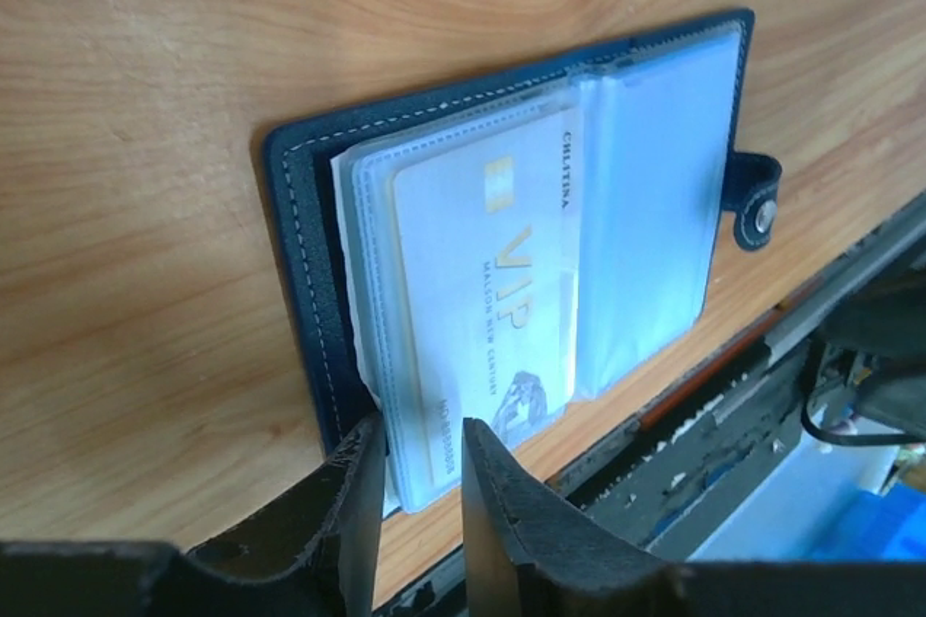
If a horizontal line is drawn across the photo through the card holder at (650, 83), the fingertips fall below it.
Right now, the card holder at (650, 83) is 10.2 centimetres from the gripper tips.
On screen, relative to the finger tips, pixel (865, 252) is higher.
